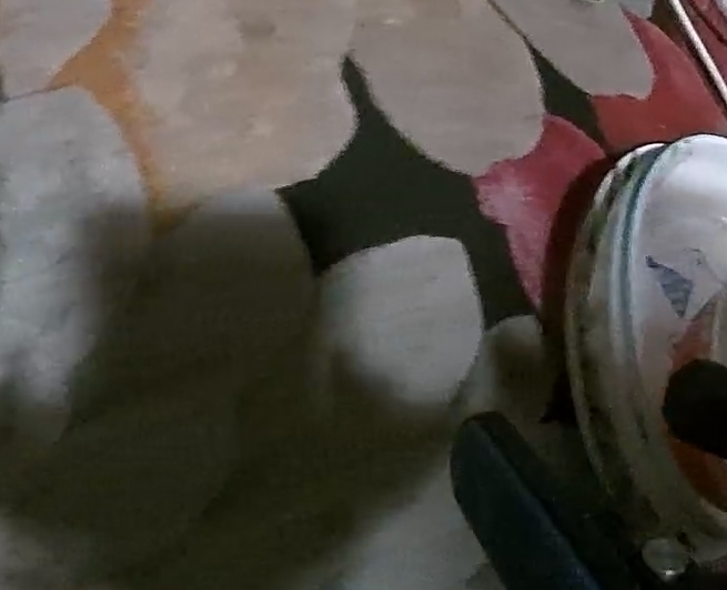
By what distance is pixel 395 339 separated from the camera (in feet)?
0.83

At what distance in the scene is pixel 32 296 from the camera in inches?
7.82

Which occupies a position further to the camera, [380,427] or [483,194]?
[483,194]

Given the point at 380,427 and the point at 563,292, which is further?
the point at 563,292

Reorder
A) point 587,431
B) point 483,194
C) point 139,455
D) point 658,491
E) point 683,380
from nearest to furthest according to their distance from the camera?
1. point 683,380
2. point 139,455
3. point 658,491
4. point 587,431
5. point 483,194

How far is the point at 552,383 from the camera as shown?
0.28 meters

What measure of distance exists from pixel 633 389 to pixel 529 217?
0.314 ft

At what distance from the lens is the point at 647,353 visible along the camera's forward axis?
0.28 meters

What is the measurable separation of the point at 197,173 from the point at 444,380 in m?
0.12

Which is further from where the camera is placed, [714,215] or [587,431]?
[714,215]

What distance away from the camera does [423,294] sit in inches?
10.40

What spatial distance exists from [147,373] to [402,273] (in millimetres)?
104

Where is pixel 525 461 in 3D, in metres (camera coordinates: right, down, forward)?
(0.026, 0.026, 0.104)

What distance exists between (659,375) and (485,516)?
19.5 centimetres

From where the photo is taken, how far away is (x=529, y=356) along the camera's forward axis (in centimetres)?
28.2

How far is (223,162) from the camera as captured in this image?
0.784ft

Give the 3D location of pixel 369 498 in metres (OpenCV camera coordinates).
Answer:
(0.004, 0.071, 0.236)

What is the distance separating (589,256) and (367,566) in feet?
0.47

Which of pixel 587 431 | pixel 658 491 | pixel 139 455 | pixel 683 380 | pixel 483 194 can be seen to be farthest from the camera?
pixel 483 194

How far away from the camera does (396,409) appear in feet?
0.81

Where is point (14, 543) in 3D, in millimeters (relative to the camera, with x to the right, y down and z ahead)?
(-101, 80, 180)

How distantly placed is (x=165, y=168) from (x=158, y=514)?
118 millimetres

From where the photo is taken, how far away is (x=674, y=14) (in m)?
0.42
